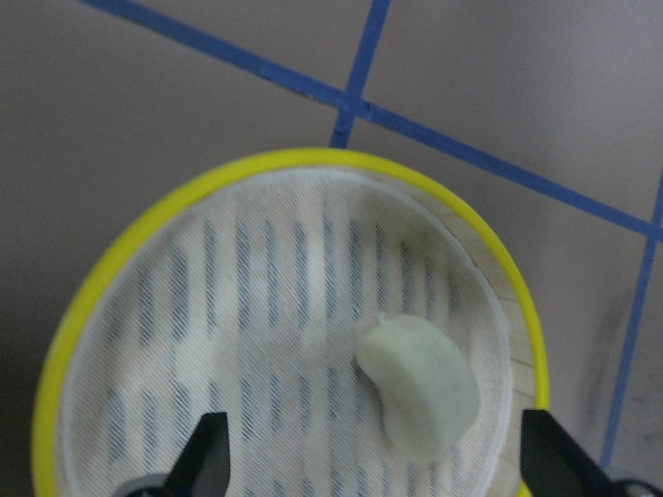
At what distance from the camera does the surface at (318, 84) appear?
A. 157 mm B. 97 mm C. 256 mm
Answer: C.
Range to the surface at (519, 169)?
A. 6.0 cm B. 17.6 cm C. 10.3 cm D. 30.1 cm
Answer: D.
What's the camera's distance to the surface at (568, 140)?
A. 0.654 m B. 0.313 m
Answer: B.
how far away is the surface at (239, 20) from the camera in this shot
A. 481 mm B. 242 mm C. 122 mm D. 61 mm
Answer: B.
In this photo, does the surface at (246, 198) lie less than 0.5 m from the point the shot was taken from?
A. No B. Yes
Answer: B.
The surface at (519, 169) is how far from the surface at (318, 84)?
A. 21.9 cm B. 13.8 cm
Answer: B.
